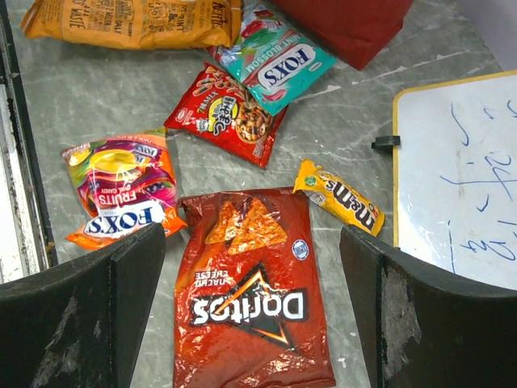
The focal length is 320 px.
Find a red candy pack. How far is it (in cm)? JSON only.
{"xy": [216, 109], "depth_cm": 41.3}
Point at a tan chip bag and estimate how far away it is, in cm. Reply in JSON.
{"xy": [130, 24], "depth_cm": 43.4}
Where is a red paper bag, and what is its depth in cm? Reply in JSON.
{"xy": [356, 28], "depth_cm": 41.8}
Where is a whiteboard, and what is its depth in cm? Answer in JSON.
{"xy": [455, 159], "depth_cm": 38.4}
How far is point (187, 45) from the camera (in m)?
0.442
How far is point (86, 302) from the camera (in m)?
0.081
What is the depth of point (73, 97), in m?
0.439
